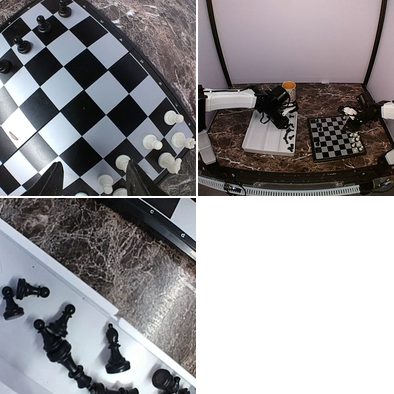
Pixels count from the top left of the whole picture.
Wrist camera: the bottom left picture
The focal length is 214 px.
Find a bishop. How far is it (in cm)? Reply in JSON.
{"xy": [115, 348], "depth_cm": 15.6}
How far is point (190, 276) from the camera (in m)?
0.172
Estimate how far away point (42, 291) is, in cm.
15.3
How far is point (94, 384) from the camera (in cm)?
15.9
